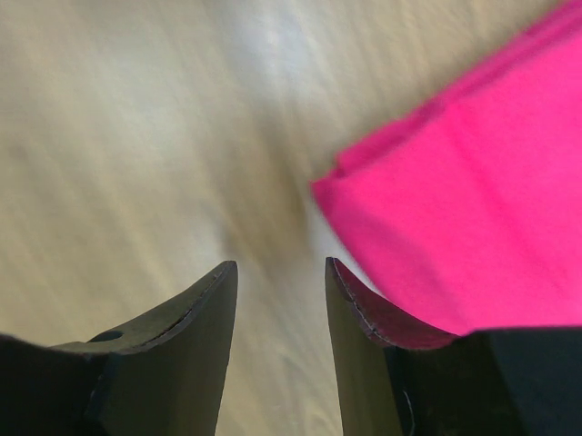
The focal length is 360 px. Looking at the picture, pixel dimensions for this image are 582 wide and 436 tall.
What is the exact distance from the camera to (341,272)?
122 mm

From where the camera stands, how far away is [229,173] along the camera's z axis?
0.173 meters

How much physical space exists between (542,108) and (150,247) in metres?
0.188

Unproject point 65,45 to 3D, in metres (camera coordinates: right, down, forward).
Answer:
(-0.099, -0.076, 0.154)

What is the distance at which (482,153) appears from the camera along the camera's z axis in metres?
0.152

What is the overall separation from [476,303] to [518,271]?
0.079 feet

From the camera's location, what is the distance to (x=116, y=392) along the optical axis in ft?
0.168

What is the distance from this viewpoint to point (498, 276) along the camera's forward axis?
0.163 meters

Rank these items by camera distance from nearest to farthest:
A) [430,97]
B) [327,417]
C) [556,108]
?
[556,108]
[430,97]
[327,417]

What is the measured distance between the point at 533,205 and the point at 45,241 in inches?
9.15

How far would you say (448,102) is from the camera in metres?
0.150

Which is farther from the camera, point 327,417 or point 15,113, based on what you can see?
point 327,417

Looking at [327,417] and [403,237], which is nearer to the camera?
[403,237]

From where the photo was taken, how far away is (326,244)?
185 millimetres

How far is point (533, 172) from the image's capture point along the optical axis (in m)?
0.155

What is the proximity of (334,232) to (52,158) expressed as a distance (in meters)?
0.138

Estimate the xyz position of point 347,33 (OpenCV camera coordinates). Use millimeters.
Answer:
(24, -84, 159)

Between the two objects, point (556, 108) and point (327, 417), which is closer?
point (556, 108)

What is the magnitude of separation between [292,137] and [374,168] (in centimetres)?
4.2

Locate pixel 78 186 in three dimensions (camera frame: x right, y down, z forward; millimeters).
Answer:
(-103, -16, 171)

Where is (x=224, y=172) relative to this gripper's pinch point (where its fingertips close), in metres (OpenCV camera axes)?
(-0.028, -0.043, 0.024)

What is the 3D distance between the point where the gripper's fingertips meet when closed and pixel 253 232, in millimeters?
38

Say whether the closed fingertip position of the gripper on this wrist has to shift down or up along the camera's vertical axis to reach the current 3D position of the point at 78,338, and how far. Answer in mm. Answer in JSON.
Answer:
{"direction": "down", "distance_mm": 45}

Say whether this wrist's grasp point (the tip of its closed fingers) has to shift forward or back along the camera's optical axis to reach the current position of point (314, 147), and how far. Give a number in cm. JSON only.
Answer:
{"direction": "forward", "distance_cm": 2.3}

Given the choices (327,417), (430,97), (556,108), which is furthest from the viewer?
(327,417)

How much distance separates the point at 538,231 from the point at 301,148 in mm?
116

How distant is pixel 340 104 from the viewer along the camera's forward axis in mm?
167
